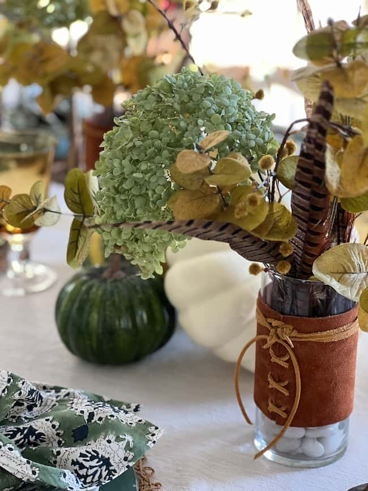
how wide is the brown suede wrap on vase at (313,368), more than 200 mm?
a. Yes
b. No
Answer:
b
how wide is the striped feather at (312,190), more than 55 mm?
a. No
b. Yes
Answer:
a
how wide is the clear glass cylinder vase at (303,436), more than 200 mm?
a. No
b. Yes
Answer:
a
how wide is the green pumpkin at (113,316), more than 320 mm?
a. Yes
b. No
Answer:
b
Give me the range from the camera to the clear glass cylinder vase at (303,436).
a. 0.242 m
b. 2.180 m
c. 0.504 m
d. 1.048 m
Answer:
d
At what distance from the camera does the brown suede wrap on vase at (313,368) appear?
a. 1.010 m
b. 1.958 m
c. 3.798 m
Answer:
a
